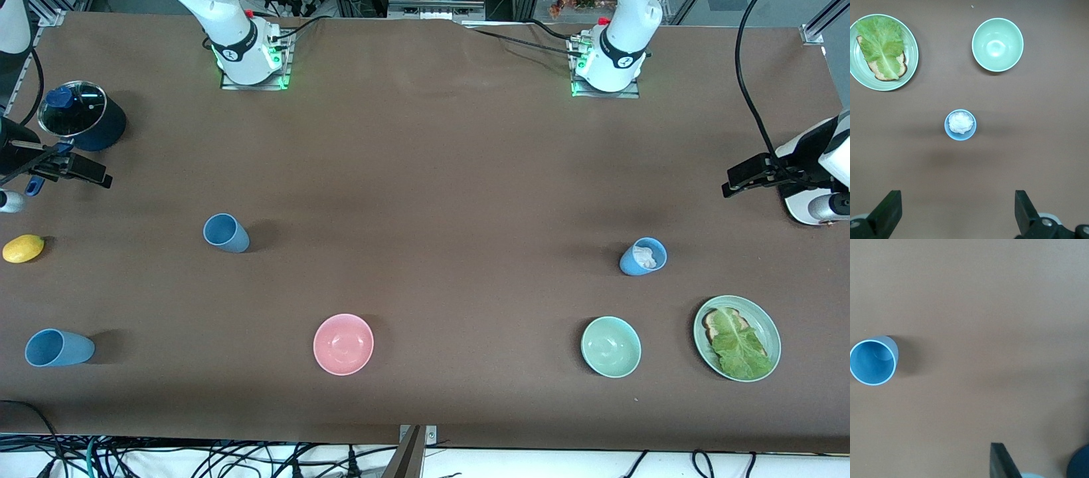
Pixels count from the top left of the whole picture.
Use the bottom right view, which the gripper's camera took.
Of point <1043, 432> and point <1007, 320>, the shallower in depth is point <1007, 320>.
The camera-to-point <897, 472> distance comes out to 58.7cm.
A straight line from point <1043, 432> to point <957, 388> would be 22.2cm long.
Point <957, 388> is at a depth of 54.8cm.
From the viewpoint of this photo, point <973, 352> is 53.2cm away.
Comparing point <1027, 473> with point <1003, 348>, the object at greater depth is point <1027, 473>.
